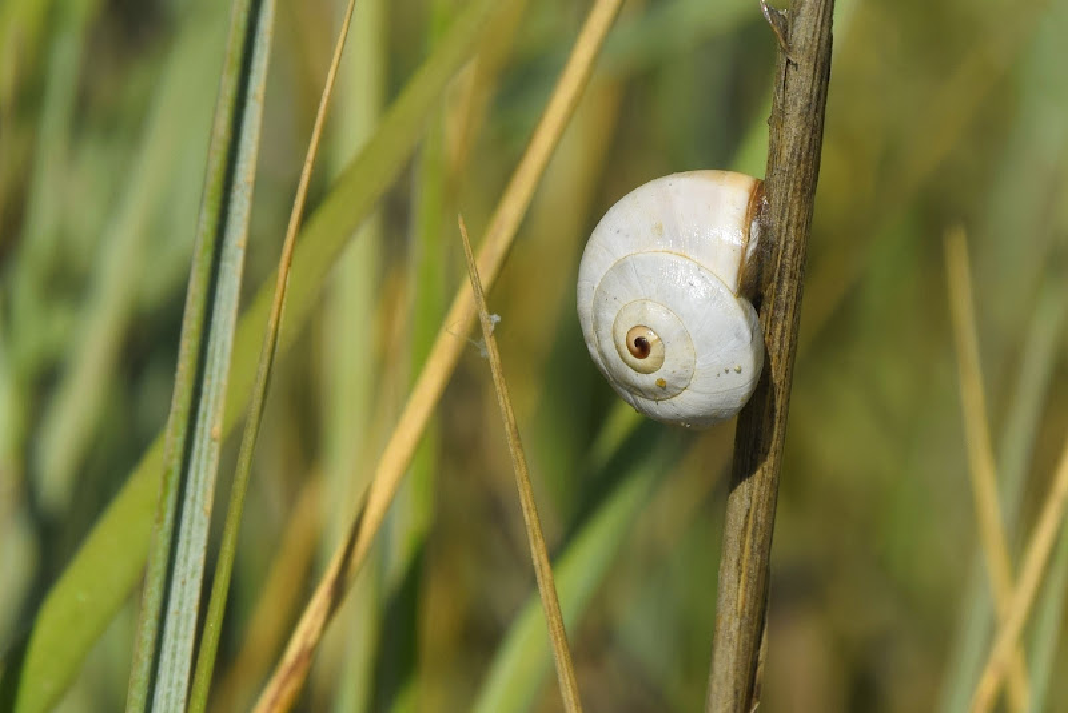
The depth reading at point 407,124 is 9.6 cm.
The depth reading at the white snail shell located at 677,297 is 9.6 cm.
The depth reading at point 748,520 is 8.6 cm.
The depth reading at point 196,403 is 8.4 cm.
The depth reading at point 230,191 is 8.4 cm.
